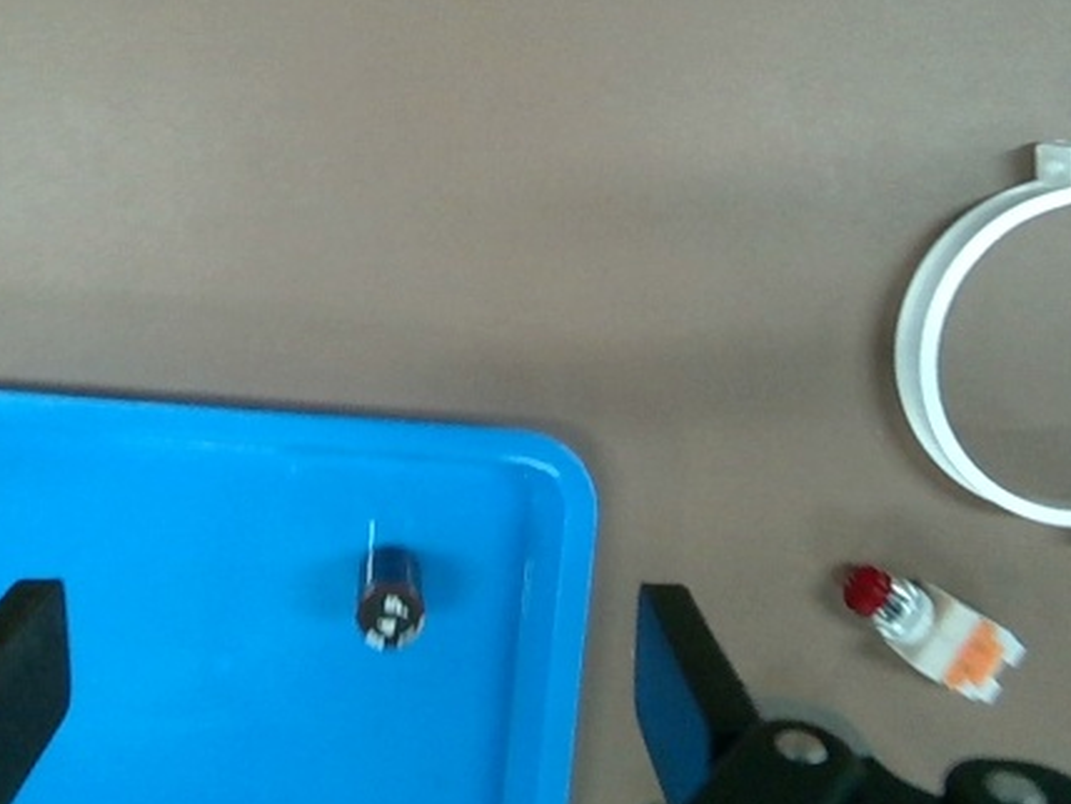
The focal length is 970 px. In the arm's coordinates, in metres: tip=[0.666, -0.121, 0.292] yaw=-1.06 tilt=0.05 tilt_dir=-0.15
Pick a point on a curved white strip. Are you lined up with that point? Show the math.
Curved white strip: at (1062, 183)
Where the gripper would land: (373, 372)
Error right in the image ≈ 0.317 m
Error up in the image ≈ 0.083 m
Image right, in the arm's axes = (cos(yaw), sin(yaw)) = (cos(-1.06), sin(-1.06)) = (0.489, -0.872)
Image up, in the arm's axes = (-sin(yaw), cos(yaw)) = (0.872, 0.489)
Move = error right * image right + error up * image up = 0.317 * (0.489, -0.872) + 0.083 * (0.872, 0.489) = (0.227, -0.236) m
Target = tip + move = (0.666, -0.121) + (0.227, -0.236) = (0.893, -0.357) m
Distance to move = sqrt(0.227^2 + (-0.236)^2) = 0.327 m
Lined up (within 0.02 m)? 0.327 >= 0.02, so no
